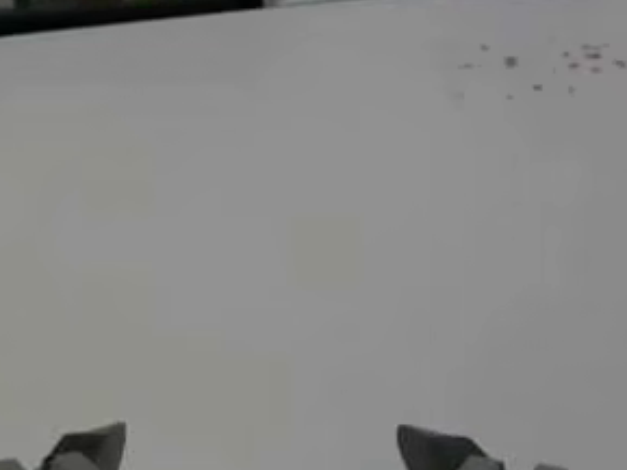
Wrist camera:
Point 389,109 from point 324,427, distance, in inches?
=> 10.6 inches
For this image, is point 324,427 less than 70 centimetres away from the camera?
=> Yes
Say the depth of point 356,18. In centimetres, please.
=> 62.8 centimetres
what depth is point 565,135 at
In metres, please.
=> 0.453 metres
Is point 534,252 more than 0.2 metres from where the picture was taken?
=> Yes
